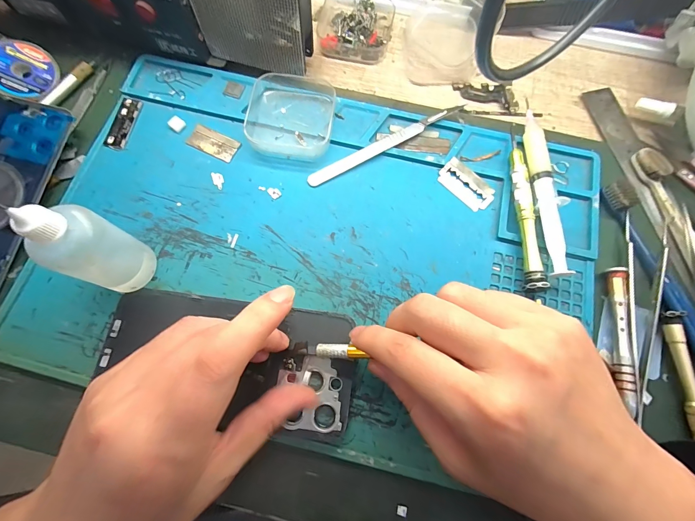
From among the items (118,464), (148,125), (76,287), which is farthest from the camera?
(148,125)

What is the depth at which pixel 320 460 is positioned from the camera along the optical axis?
0.615ft

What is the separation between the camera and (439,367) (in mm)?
135

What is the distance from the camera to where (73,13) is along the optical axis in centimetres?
23.7

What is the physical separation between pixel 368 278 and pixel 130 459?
15.1 cm

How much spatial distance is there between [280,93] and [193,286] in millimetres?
163

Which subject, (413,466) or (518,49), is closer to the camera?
(413,466)

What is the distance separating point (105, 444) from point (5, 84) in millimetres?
289

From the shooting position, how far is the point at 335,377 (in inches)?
7.73

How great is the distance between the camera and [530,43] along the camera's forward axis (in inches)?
11.18

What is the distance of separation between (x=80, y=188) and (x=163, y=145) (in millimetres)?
65

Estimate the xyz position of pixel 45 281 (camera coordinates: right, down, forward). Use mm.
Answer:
(-203, 14, 215)

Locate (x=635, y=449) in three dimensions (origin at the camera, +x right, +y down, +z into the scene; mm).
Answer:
(119, 78, 131)

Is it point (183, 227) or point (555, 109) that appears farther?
point (555, 109)

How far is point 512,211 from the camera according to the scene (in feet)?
0.750

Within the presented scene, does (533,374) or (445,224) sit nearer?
(533,374)

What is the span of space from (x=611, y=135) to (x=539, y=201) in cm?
10.4

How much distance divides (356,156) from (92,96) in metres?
0.220

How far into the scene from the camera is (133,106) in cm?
25.2

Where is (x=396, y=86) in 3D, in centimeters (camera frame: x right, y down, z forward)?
(4.2, -14.8, 27.2)

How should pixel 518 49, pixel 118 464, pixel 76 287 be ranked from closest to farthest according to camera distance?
pixel 118 464
pixel 76 287
pixel 518 49

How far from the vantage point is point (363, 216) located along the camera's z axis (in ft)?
0.761

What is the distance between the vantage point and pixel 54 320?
0.207 metres
